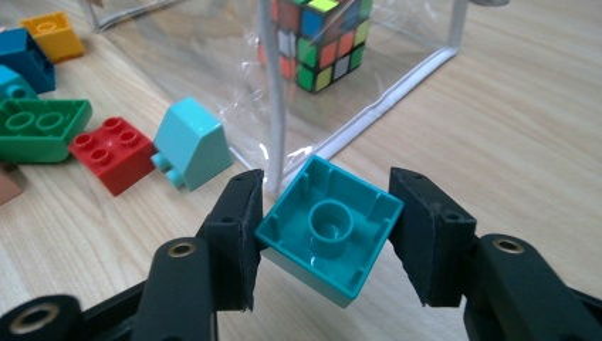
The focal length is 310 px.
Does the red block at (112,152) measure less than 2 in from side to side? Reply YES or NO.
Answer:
YES.
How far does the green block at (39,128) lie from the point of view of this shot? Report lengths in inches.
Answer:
Approximately 6.5 in.
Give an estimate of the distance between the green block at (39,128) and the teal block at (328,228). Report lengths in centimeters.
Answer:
My estimate is 17.0 cm.
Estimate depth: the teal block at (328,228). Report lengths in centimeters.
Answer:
The camera is 9.2 cm from the teal block at (328,228).
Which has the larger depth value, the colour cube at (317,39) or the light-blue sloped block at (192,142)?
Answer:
The colour cube is the more distant one.
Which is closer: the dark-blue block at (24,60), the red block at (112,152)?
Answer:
the red block
